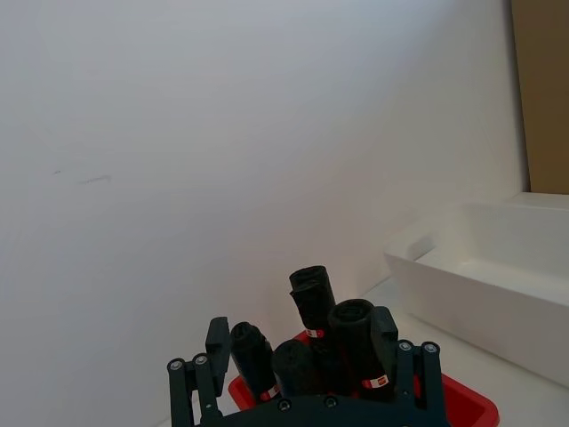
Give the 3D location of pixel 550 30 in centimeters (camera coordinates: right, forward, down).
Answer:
(52.0, 68.4, -34.9)

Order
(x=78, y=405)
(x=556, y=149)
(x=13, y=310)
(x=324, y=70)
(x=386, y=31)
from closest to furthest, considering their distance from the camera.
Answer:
(x=13, y=310), (x=78, y=405), (x=324, y=70), (x=386, y=31), (x=556, y=149)

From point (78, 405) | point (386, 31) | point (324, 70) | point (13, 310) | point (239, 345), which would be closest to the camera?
point (239, 345)

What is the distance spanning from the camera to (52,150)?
401 millimetres

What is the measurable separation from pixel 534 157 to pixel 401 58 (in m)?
0.42

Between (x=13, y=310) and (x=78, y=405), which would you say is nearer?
(x=13, y=310)

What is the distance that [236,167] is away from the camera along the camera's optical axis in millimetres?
506

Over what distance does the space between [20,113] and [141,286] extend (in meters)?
0.24

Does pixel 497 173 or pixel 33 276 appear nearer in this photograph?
pixel 33 276

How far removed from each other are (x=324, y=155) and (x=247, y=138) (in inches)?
5.36

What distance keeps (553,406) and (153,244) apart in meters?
0.48

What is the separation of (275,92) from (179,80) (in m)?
0.14

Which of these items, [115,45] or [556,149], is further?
[556,149]

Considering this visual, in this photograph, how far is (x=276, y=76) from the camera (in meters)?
0.52

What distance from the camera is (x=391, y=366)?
0.15 meters

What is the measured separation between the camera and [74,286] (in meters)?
0.42

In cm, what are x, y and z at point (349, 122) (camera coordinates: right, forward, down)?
(10.7, 59.0, -14.5)

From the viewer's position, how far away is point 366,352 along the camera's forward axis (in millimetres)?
317

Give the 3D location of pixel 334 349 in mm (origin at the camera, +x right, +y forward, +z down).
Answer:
(58, 421, 169)

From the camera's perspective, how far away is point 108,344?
44.6cm

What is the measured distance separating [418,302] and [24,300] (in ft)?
1.65

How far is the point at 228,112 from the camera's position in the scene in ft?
1.62

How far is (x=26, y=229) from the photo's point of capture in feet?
1.29
